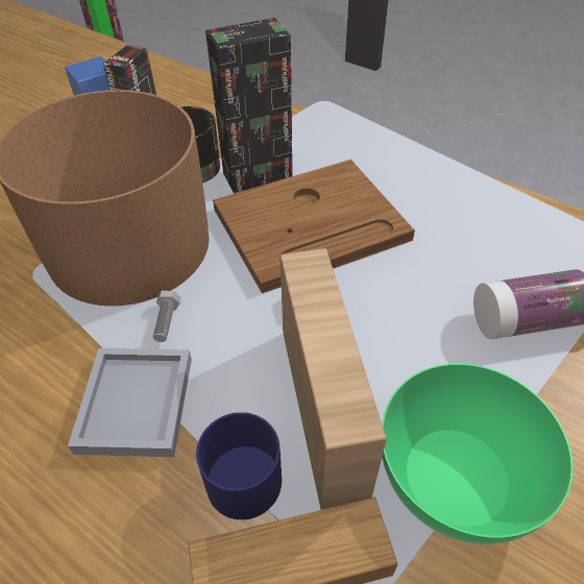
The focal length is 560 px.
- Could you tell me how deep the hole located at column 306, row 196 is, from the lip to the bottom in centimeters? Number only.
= 0.9
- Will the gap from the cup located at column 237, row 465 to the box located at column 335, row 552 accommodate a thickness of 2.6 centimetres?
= No.
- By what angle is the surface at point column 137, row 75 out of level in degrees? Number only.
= 90
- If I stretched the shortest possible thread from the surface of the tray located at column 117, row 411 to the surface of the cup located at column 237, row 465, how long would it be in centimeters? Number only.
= 2.9
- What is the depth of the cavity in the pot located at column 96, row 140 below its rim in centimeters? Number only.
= 11.7
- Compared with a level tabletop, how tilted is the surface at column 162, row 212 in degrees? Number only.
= 90
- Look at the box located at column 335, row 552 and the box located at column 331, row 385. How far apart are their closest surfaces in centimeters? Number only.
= 0.5
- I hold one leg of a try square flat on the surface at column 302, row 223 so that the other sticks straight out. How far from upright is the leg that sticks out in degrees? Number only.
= 0
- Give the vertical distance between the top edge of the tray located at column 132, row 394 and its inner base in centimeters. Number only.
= 0.8
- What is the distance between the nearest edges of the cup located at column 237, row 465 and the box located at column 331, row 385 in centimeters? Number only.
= 2.2
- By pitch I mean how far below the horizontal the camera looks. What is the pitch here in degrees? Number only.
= 49
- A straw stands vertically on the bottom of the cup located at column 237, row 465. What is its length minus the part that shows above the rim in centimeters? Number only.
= 4.8
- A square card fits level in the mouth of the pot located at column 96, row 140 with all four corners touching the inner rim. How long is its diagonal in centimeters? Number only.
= 15.9
